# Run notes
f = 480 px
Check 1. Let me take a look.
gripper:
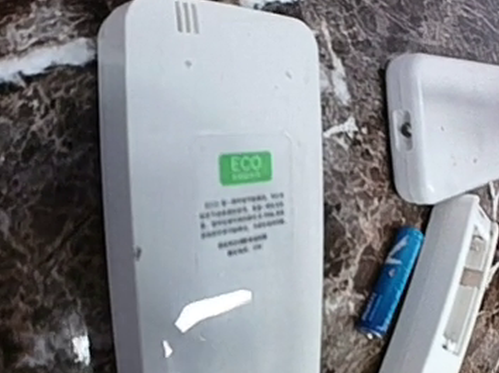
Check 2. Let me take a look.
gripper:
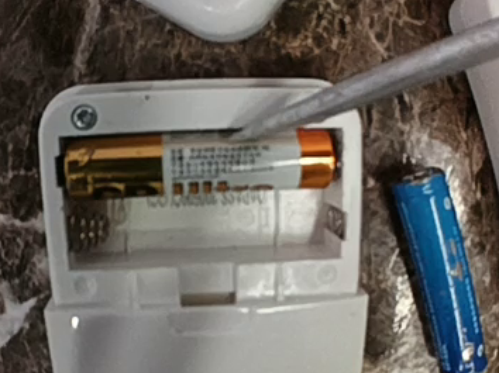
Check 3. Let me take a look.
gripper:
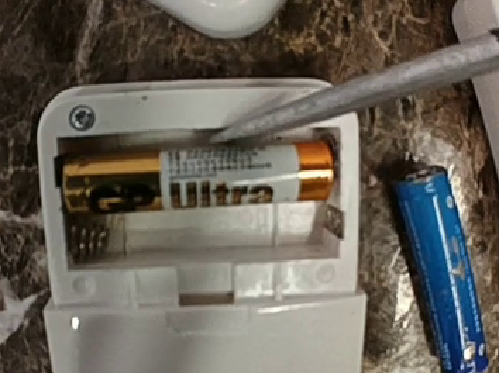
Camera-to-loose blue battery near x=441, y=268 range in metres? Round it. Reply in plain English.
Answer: The estimated depth of the loose blue battery near x=441, y=268 from the camera is 0.08 m.
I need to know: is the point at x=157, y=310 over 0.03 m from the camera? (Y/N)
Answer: Y
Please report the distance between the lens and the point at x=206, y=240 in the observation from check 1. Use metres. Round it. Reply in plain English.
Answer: Looking through the camera, the point at x=206, y=240 in the observation from check 1 is about 0.10 m away.
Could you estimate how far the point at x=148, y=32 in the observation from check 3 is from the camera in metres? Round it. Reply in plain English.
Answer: Along the camera's viewing axis, the point at x=148, y=32 in the observation from check 3 is 0.09 m out.
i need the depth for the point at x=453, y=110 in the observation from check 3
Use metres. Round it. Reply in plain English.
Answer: As far as I can tell, the point at x=453, y=110 in the observation from check 3 is 0.09 m from the camera.
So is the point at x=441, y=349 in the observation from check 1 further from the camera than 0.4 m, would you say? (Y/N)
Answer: N
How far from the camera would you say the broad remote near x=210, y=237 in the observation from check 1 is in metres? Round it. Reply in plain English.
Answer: The estimated depth of the broad remote near x=210, y=237 in the observation from check 1 from the camera is 0.10 m.
